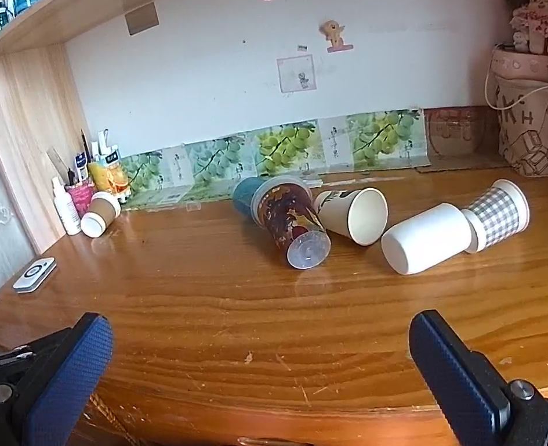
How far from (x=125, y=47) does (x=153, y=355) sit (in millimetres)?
678

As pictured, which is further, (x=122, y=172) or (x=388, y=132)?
(x=122, y=172)

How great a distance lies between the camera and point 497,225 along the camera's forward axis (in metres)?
0.353

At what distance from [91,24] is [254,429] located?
0.837m

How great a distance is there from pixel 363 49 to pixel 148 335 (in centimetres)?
60.0

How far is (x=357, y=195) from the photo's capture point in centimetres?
42.8

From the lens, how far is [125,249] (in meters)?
0.595

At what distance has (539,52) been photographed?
1.432 feet

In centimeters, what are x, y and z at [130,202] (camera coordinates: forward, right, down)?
(82.5, -34.9, -4.8)

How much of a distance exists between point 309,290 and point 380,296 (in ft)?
0.265

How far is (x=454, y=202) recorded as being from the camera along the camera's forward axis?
1.635ft

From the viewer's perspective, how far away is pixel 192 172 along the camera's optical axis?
0.817 m

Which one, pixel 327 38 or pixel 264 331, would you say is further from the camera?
pixel 327 38

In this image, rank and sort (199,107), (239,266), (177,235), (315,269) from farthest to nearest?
(199,107)
(177,235)
(239,266)
(315,269)

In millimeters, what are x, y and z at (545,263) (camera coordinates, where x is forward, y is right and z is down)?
(326, 314, 50)

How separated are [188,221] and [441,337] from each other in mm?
592

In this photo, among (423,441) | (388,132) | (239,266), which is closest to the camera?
(423,441)

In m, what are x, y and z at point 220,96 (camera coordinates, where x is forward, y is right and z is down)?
(0.715, -0.113, -0.266)

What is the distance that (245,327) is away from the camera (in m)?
0.367

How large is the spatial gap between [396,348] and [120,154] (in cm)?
79.0

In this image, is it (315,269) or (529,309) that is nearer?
(529,309)

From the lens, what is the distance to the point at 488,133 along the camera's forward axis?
0.618 meters

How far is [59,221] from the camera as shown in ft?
2.372
